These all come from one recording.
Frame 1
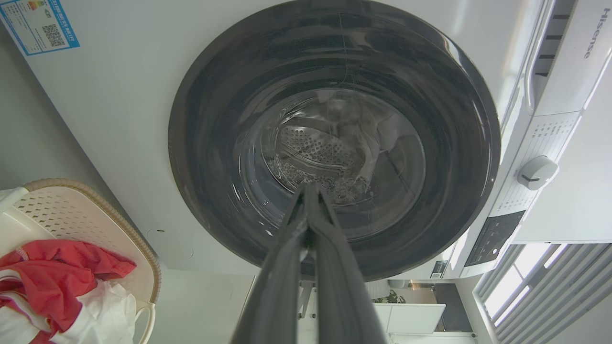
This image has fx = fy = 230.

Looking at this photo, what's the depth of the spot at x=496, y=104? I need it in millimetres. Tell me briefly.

Roughly 298 mm.

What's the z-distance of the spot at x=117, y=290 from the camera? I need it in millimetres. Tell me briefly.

Somewhere near 381 mm.

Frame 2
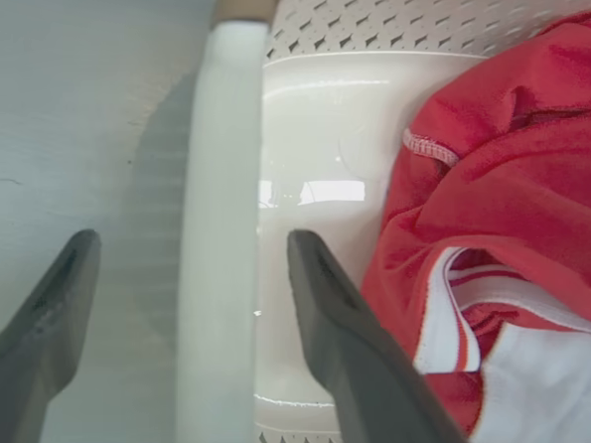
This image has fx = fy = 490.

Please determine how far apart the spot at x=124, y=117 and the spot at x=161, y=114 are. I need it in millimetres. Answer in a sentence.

It comes to 16 mm.

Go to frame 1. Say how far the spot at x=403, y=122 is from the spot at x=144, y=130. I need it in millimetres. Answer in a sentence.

It's about 435 mm.

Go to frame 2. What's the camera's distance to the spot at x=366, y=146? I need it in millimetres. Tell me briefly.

209 mm.

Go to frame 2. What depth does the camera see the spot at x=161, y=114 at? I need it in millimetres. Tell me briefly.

Roughly 210 mm.

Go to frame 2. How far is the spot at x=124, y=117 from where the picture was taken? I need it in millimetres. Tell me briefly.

Roughly 205 mm from the viewpoint.

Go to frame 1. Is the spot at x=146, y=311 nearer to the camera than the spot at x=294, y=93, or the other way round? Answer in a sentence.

The spot at x=294, y=93 is closer to the camera.

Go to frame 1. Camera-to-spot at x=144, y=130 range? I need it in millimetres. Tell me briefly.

Somewhere near 402 mm.

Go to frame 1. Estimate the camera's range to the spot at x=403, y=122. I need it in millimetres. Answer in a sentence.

I'd say 351 mm.

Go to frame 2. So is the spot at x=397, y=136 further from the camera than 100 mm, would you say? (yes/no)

Yes

